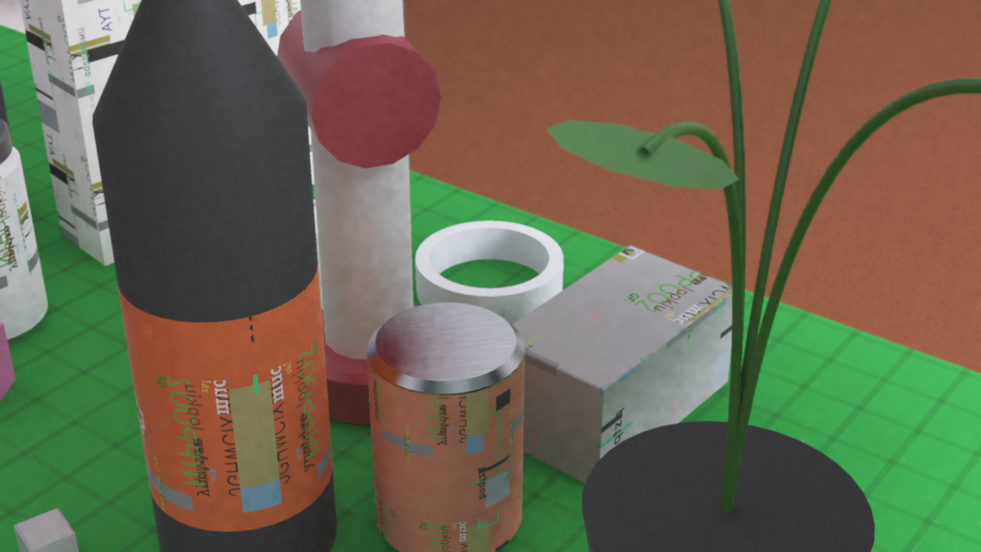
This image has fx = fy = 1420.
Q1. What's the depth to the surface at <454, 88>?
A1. Approximately 278.1 centimetres.

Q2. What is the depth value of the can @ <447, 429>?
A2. Approximately 64.6 centimetres.

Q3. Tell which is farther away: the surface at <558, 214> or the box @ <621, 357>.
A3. The surface at <558, 214>.

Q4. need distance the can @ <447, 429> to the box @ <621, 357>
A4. Approximately 12.5 centimetres.

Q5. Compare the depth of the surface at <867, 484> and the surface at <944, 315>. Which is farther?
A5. The surface at <944, 315>.

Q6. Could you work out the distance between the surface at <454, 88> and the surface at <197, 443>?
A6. Approximately 219.7 centimetres.

